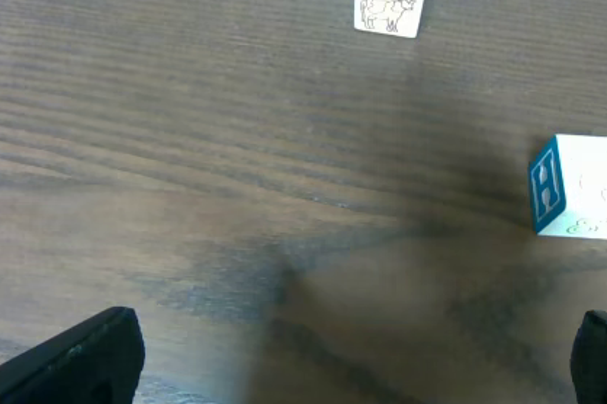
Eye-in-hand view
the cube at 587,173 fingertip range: 111 mm
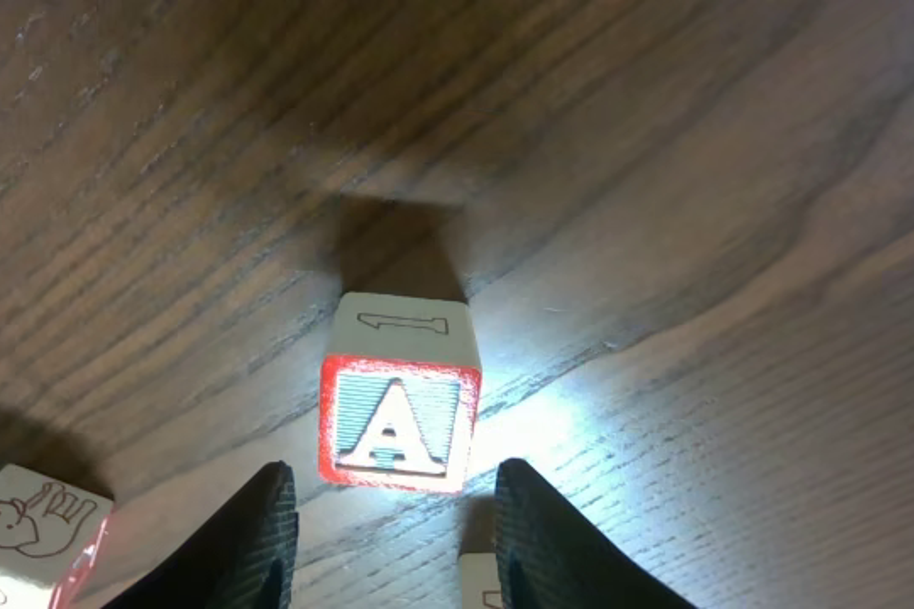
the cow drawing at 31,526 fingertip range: 103 mm
